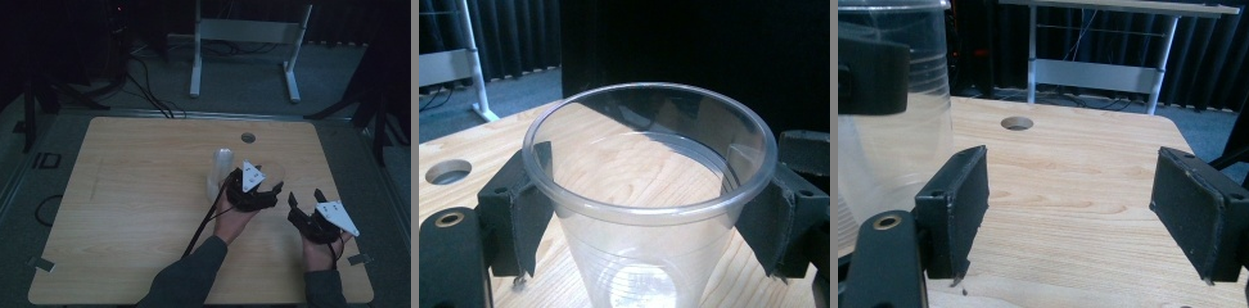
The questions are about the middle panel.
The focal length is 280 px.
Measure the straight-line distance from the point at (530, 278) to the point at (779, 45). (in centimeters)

99.4 centimeters

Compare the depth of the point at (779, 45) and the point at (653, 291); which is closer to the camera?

The point at (653, 291)

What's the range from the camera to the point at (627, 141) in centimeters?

13.1 centimeters

